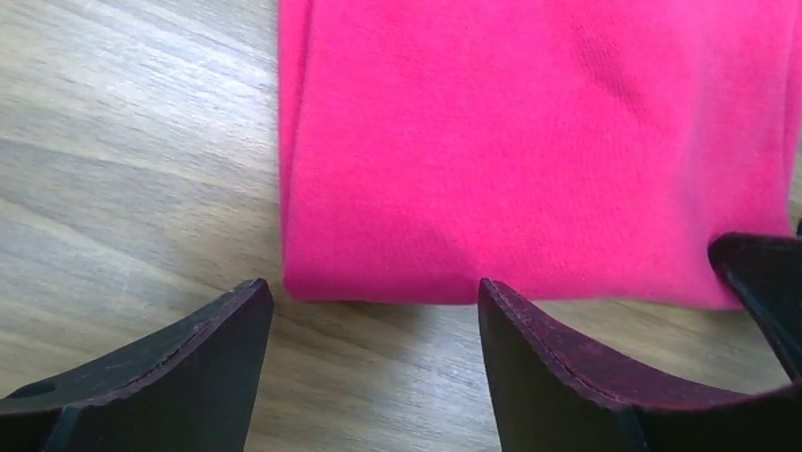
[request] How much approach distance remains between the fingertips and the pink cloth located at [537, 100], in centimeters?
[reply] approximately 5.6 cm
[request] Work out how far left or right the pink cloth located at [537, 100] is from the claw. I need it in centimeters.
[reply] 5.2 cm to the right
